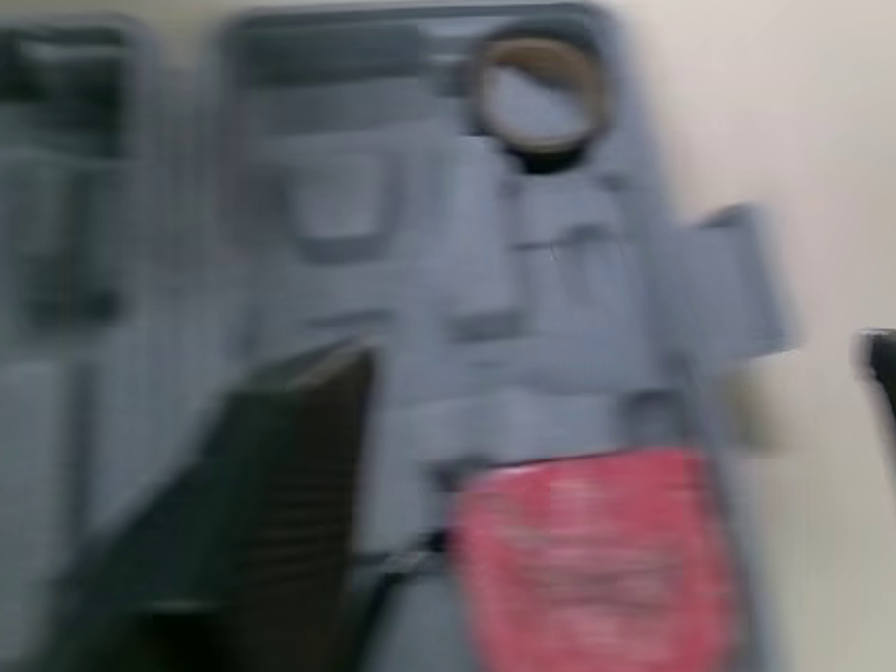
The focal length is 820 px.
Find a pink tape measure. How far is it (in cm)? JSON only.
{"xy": [594, 561], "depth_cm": 17.7}
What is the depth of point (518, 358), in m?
0.204
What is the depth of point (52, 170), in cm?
21.0
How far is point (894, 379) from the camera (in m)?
0.094
